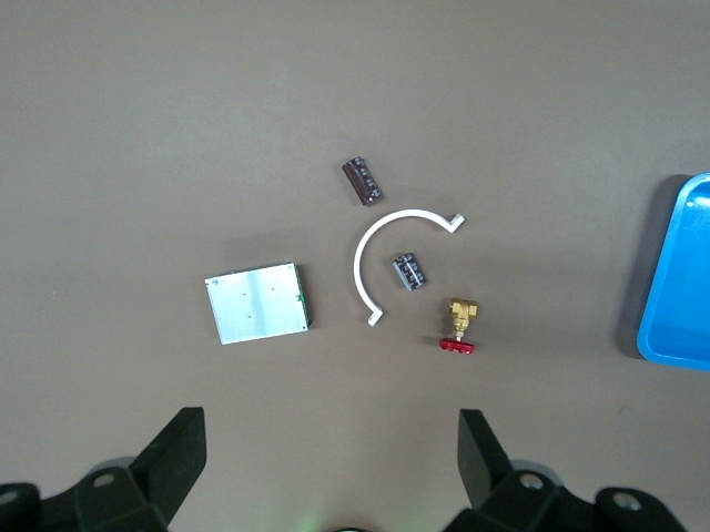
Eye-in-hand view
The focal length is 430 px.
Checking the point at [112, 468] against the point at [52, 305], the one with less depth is the point at [112, 468].
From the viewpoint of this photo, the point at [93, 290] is 652 mm away.
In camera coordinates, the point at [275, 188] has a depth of 611 mm.
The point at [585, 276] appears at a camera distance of 611 mm.
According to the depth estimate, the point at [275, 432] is 679 mm from the camera.
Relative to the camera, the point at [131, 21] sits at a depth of 580 mm.
